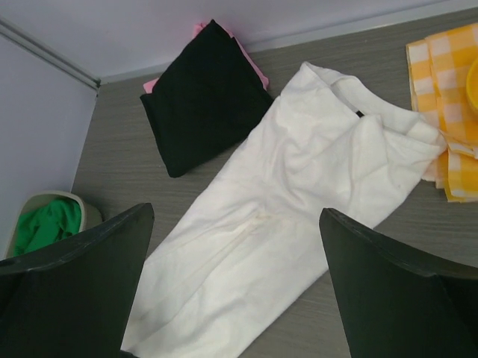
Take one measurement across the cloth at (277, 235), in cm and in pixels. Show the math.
Physical size ≈ 22.8 cm
Edges: (211, 183), (323, 272)
Size in pixels = √((323 - 211)² + (272 - 183)²) = 143 px
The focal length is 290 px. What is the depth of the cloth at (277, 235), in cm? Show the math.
Depth = focal length × physical size / size in pixels = 290 × 22.8 / 143 = 46.2 cm
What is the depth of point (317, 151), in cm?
44.1
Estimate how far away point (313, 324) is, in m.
0.381
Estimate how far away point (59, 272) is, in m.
0.073
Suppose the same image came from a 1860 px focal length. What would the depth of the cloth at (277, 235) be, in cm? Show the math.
Depth = focal length × physical size / size in pixels = 1860 × 22.8 / 143 = 296.6 cm
